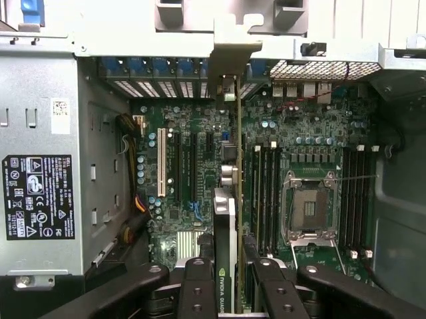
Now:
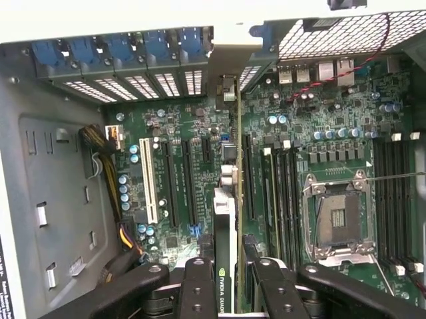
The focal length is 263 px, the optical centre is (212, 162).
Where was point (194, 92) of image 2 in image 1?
[205, 96]
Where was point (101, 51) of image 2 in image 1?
[145, 62]
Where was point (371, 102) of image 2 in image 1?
[344, 118]
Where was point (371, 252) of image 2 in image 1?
[333, 238]
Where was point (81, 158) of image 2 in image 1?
[115, 137]
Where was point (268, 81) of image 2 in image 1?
[264, 93]
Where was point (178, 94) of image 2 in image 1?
[192, 96]
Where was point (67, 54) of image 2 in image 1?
[121, 62]
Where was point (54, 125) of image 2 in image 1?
[103, 111]
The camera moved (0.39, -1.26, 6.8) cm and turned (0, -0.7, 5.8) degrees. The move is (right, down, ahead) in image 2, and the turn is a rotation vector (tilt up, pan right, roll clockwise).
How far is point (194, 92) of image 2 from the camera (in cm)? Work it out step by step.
Same point in image 1: (205, 96)
Lens distortion: small
Without the rotation = (205, 96) rotated by (0, 0.7, -5.8) degrees = (202, 97)
Shift in x = 202 - 194 = 8 px, too small to triangulate
Depth by eye ≈ 24.9 cm
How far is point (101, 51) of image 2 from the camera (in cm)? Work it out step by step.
Same point in image 1: (145, 62)
Lens distortion: small
Without the rotation = (145, 62) rotated by (0, 0.7, -5.8) degrees = (139, 69)
Shift in x = 139 - 101 = 38 px
Pixels from centre = 139 - 212 = -73 px
Depth = (focal length * move right - pixels from centre * move ahead) / shift = (263 * 0.39 - (-73) * 6.8) / 38 = (102.57 - (-496.4)) / 38 = 598.97 / 38 = 15.8 cm
